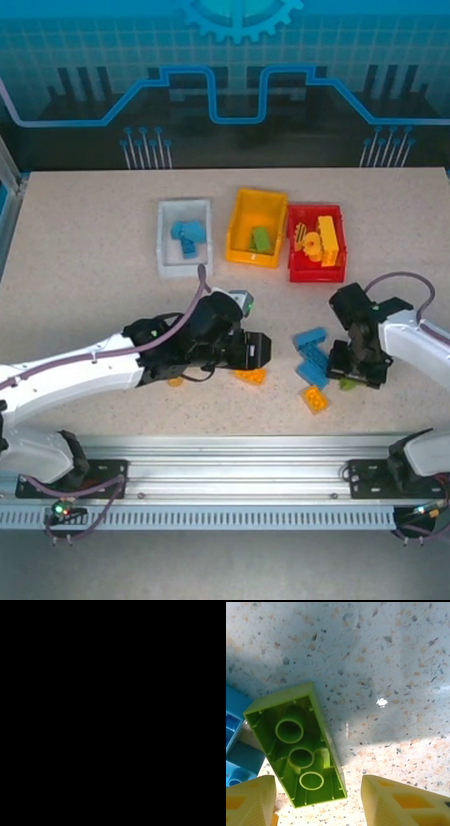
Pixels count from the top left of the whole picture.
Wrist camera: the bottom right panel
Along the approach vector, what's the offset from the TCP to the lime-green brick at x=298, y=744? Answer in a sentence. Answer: Looking down the gripper's axis, the fingertips are behind the lime-green brick at x=298, y=744 by 0.5 cm.
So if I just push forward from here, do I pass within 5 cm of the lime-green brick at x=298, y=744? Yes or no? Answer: Yes
